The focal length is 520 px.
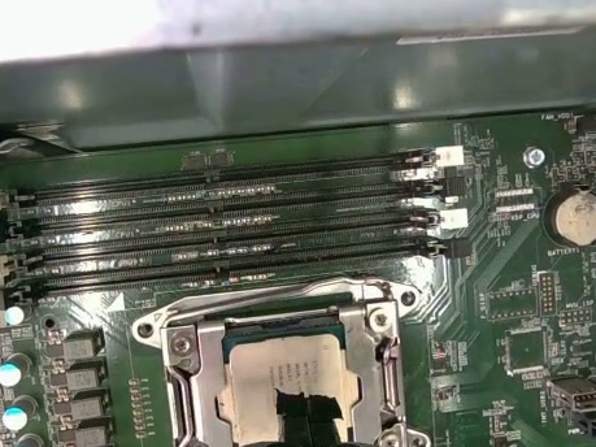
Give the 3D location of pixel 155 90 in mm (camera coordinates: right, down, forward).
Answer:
(-31, -29, 109)

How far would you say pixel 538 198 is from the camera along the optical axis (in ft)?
0.648

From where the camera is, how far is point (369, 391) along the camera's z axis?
18.5 centimetres

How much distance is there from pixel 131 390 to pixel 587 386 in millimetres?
168

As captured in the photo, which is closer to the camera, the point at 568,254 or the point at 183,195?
the point at 183,195

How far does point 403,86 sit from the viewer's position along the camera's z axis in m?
0.122

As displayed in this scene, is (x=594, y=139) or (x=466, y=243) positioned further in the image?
(x=594, y=139)

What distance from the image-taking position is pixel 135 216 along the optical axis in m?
0.174

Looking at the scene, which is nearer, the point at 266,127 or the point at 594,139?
the point at 266,127

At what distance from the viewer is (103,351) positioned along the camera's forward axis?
6.98 inches

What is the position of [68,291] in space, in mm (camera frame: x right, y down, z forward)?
(-79, 23, 173)

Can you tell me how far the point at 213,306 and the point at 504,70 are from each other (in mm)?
117

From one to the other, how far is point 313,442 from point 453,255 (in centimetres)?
7.9

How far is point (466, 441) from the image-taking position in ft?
0.657

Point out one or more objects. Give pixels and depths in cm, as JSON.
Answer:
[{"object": "socket", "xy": [182, 380], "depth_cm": 17.7}, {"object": "cpu", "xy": [282, 372], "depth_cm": 17.9}, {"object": "round coin battery", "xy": [578, 215], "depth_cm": 19.3}, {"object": "green motherboard", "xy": [510, 317], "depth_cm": 19.9}]

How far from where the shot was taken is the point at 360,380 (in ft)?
0.604

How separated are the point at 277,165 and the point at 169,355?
76mm

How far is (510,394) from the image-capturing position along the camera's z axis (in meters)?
0.201
